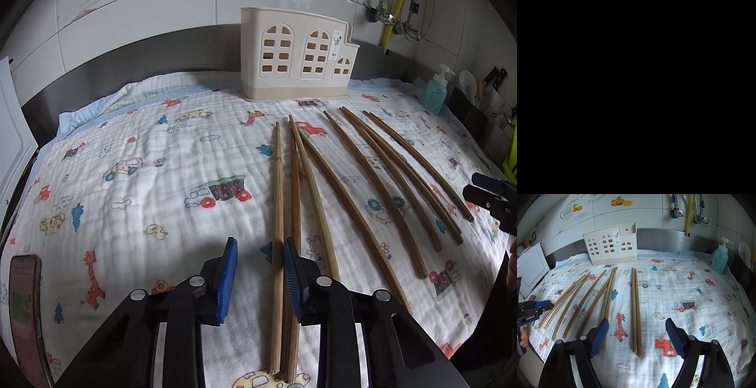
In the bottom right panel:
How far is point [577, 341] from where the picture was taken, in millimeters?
60mm.
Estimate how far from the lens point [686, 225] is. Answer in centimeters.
29.1cm.
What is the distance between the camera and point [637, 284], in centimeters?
22.8cm.
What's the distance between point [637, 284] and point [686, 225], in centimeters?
39.2cm.
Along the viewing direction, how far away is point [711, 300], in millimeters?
168mm.
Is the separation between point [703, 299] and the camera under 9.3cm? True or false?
False.
